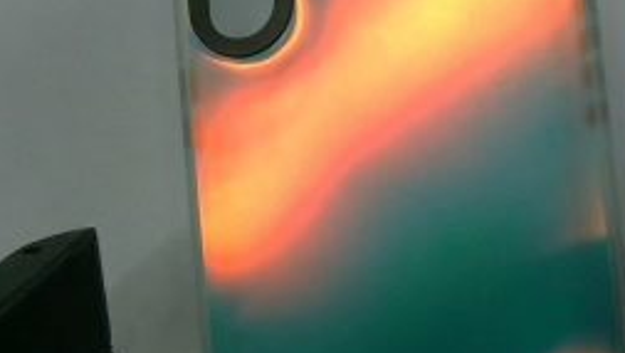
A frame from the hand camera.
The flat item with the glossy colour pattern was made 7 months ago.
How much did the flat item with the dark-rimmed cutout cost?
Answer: The photo doesn't show a price, so I can't tell what it cost.
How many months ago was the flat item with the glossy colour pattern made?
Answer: 7 months ago
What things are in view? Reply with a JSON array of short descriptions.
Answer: ["flat orange and teal item with a dark-rimmed rounded cutout", "black gripper finger", "plain grey surface"]
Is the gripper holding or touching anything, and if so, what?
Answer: No, the visible black finger isn't seen holding or touching anything.
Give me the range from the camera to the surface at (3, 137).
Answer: around 0.119 meters
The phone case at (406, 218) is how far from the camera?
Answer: around 0.105 meters
